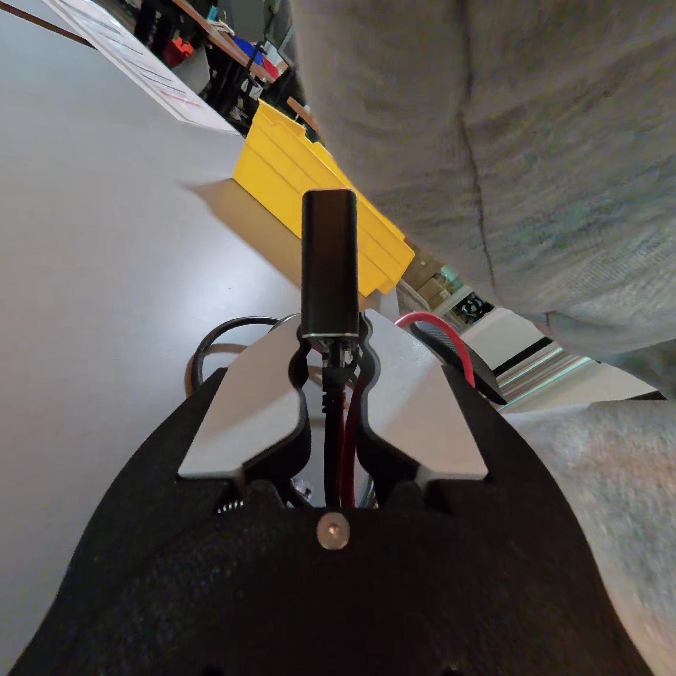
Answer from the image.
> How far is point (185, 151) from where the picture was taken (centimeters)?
36.1 cm
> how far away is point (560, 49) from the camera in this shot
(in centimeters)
5.2 cm
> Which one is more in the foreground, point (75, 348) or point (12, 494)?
point (12, 494)
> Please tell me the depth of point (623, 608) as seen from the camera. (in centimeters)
17.8 cm
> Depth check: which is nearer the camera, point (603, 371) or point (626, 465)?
point (626, 465)
